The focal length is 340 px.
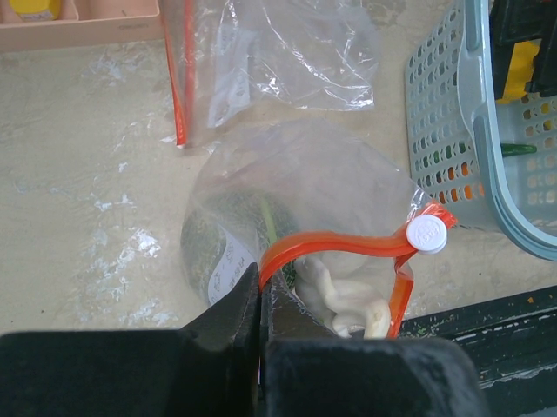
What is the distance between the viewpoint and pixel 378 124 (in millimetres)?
435

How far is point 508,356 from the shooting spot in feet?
1.42

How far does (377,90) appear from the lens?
0.44 metres

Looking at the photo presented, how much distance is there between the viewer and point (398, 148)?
43.7cm

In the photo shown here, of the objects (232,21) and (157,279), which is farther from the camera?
(232,21)

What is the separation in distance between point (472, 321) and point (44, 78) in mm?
595

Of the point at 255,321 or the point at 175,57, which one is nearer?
the point at 255,321

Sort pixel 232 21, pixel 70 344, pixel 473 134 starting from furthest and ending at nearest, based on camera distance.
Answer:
pixel 232 21, pixel 473 134, pixel 70 344

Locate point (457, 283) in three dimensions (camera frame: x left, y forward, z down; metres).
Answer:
(-0.225, 0.434, 0.093)

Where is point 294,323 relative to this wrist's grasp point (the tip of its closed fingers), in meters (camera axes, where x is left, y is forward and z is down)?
(-0.011, -0.067, 0.002)

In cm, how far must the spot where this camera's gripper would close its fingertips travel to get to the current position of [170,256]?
26.7

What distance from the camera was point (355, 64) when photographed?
13.60 inches

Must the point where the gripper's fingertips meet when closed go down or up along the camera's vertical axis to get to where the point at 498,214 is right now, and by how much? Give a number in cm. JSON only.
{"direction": "up", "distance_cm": 2.3}

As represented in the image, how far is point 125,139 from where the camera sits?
388 millimetres

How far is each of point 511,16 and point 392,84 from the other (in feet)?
0.55

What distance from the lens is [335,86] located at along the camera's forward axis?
13.43 inches

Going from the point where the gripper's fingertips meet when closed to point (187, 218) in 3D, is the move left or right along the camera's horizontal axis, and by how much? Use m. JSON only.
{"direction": "left", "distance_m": 0.099}

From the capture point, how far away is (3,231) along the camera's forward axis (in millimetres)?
362

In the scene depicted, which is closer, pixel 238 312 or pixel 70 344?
pixel 70 344

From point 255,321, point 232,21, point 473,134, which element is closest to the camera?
point 255,321

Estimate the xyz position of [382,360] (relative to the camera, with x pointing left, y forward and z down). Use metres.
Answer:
(-0.009, 0.031, 0.014)

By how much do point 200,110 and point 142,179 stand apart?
0.10 meters

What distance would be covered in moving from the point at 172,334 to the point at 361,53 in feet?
1.23

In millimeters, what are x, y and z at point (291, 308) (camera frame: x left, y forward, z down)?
(-2, 91, 26)

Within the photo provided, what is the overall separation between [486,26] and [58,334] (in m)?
0.35

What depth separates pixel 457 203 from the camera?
335 millimetres

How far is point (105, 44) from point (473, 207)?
43.7 cm
